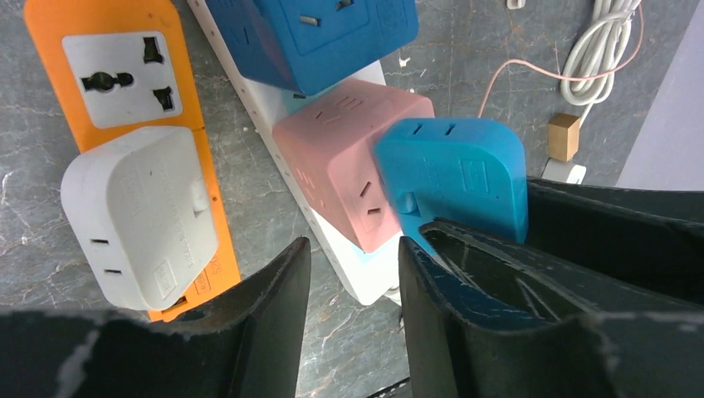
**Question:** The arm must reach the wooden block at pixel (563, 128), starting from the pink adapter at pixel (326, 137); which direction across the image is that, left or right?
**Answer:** Right.

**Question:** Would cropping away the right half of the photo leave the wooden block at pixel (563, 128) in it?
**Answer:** No.

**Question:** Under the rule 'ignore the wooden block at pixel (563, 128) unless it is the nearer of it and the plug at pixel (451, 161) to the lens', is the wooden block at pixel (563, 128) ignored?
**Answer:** Yes.

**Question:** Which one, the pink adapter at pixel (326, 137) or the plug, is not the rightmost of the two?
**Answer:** The pink adapter.

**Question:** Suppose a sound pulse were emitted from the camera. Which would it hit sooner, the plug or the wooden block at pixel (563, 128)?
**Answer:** The plug.

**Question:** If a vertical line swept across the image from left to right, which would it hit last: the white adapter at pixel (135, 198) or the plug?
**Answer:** The plug.

